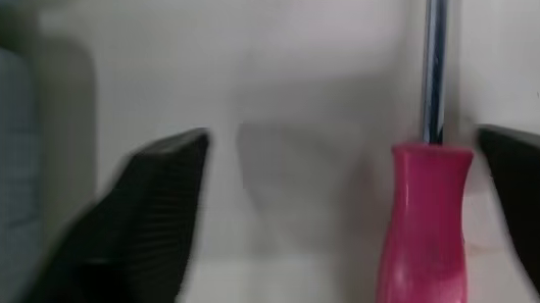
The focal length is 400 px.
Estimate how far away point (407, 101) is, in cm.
10.3
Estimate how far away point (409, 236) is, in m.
0.09
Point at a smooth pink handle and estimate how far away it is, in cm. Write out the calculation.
Pixel: (423, 274)
Edge pixels: (384, 247), (463, 251)
Size in pixels = sqrt((463 - 384)^2 + (251 - 247)^2) = 79 px
Physical size: about 1.8 cm
Depth = focal length * physical size / size in pixels = 400 * 1.8 / 79 = 9.1 cm
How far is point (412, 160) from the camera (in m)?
0.09
